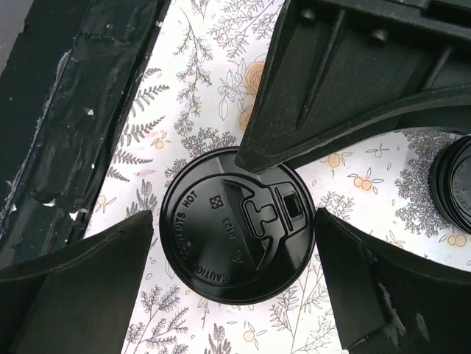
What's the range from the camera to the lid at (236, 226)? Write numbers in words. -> Fifteen centimetres
